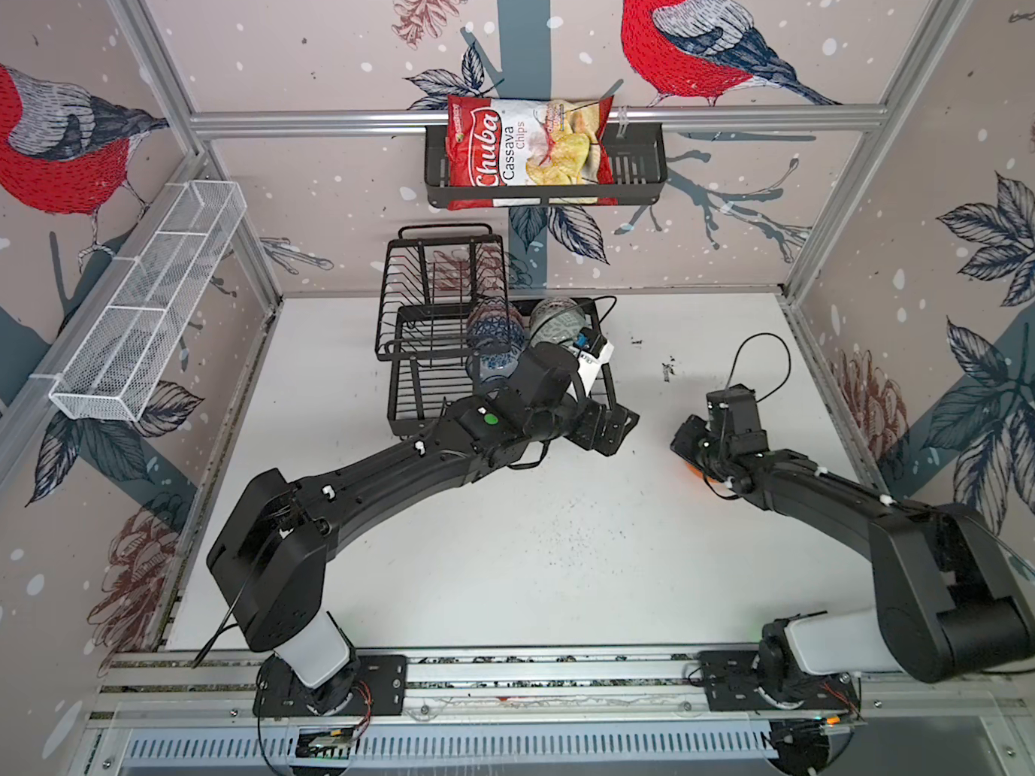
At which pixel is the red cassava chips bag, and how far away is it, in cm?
(492, 141), 90.7 cm
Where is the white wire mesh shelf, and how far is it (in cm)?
(122, 356), 73.0 cm
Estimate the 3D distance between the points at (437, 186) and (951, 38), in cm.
84.4
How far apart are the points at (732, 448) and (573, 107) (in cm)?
57.8
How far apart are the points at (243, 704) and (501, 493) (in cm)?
45.8
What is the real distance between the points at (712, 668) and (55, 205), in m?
1.07
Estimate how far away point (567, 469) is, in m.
0.96
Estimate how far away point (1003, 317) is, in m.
0.74
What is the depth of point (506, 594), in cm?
83.1
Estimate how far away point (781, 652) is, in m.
0.66
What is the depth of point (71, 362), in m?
0.66
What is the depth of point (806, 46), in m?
0.90
